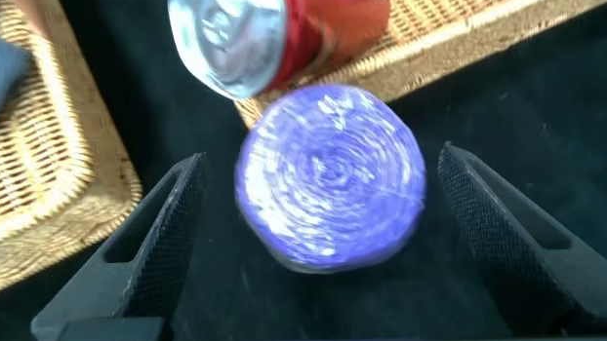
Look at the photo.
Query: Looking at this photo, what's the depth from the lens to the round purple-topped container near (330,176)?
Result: Looking through the camera, the round purple-topped container near (330,176) is about 10 cm away.
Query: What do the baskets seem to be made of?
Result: Woven wicker or rattan
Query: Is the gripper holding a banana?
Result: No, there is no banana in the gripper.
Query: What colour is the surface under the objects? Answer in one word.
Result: Black
